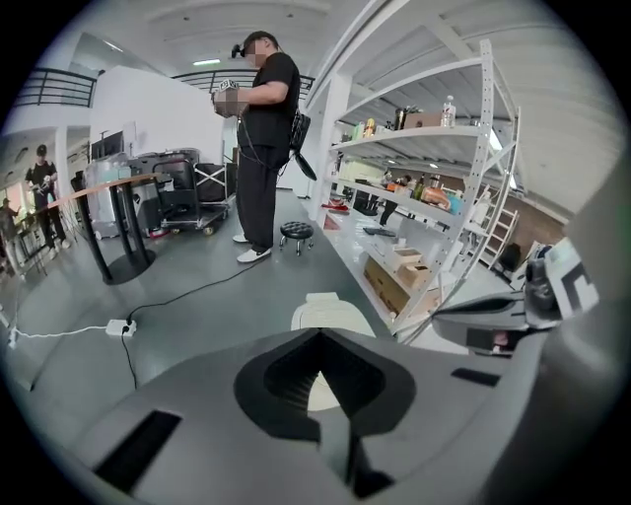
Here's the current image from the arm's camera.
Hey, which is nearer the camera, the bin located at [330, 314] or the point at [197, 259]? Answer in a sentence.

Between the bin located at [330, 314] and the point at [197, 259], the one more in the foreground is the bin located at [330, 314].

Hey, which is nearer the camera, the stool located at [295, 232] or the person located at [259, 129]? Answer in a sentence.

Between the stool located at [295, 232] and the person located at [259, 129], the one more in the foreground is the person.

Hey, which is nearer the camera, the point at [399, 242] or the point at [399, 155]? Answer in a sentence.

Between the point at [399, 242] and the point at [399, 155], the one more in the foreground is the point at [399, 242].

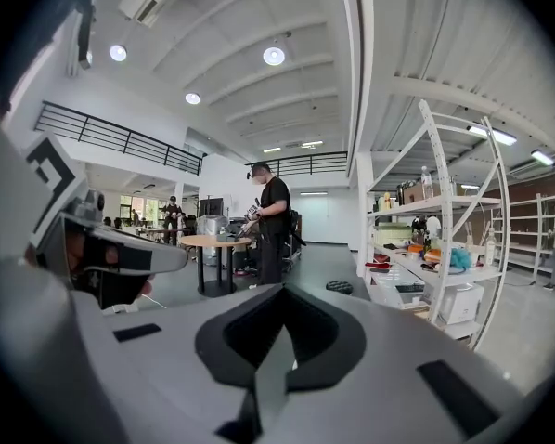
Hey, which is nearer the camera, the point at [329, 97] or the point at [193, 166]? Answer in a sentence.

Between the point at [329, 97] and the point at [193, 166], the one more in the foreground is the point at [329, 97].

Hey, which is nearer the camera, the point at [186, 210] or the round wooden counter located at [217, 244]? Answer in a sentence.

Between the point at [186, 210] and the round wooden counter located at [217, 244], the one more in the foreground is the round wooden counter located at [217, 244].

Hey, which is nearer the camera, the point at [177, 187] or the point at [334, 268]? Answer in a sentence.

Between the point at [177, 187] and the point at [334, 268], the one more in the foreground is the point at [334, 268].

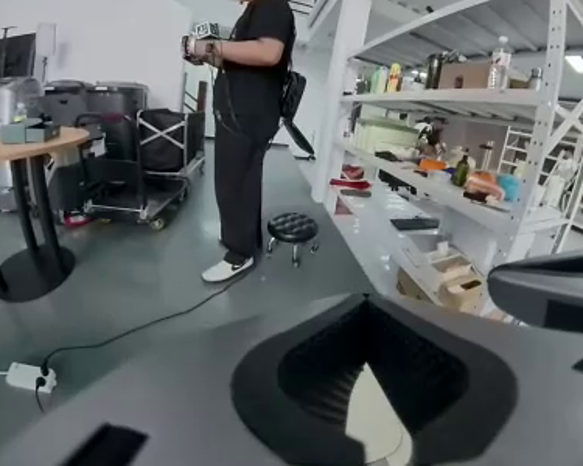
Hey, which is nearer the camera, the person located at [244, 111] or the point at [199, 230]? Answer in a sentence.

Between the person located at [244, 111] and the point at [199, 230], the one more in the foreground is the person located at [244, 111].

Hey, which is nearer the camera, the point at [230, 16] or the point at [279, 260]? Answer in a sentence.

Between the point at [230, 16] and the point at [279, 260], the one more in the foreground is the point at [279, 260].

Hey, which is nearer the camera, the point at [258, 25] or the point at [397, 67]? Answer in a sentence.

Between the point at [258, 25] and the point at [397, 67], the one more in the foreground is the point at [258, 25].

